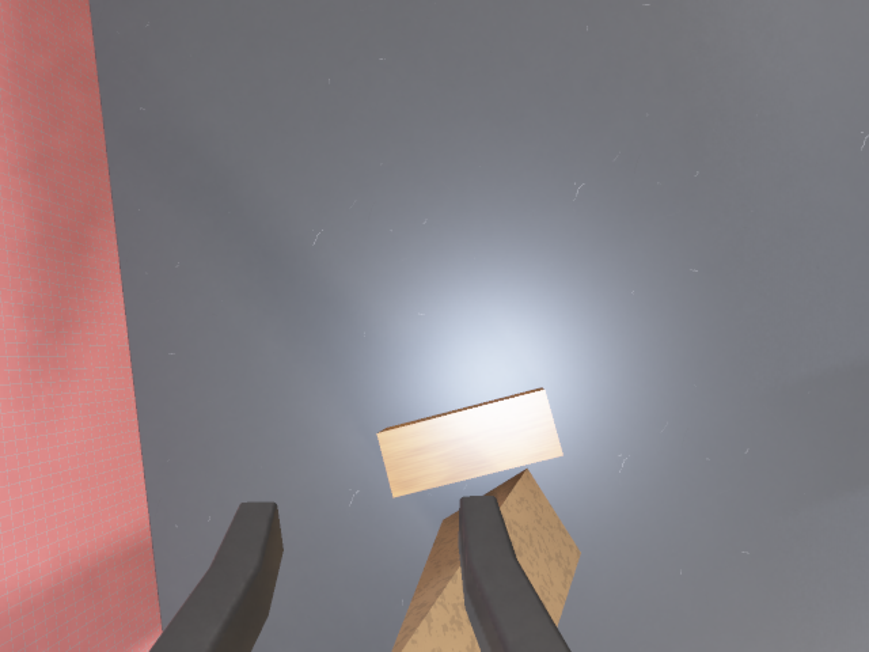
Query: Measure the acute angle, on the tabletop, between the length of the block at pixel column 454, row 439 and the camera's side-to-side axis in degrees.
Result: 15
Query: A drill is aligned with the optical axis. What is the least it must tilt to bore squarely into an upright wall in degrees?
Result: 83
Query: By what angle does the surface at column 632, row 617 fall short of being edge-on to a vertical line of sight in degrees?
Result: 90
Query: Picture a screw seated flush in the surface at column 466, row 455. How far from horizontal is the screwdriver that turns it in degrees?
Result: 90
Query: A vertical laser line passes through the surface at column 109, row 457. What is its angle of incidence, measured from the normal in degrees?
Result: 90
